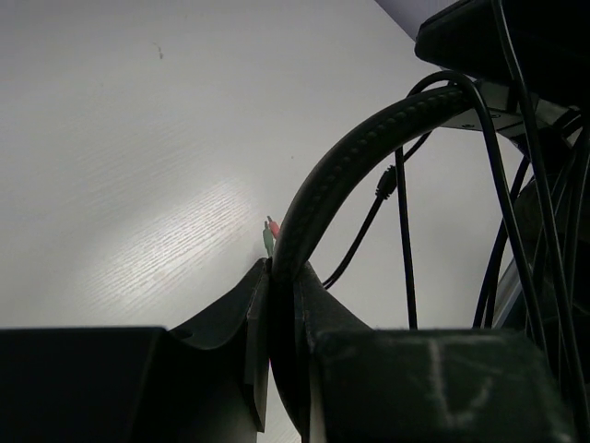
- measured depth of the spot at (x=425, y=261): 46.0 cm
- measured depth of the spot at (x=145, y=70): 42.3 cm
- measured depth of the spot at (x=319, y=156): 46.7 cm
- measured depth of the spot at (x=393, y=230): 46.1 cm
